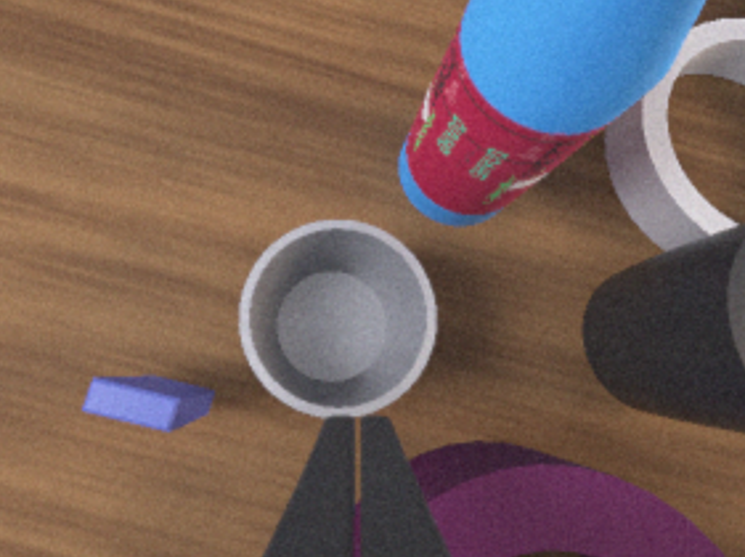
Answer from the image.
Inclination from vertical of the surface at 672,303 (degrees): 1
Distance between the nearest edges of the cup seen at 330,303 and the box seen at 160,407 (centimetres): 1.6
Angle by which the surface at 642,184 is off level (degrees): 90
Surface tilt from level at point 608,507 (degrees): 0
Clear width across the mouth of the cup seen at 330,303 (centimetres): 4.8
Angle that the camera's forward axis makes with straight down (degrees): 12
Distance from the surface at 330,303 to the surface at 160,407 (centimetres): 7.0
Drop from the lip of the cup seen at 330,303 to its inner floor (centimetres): 3.4
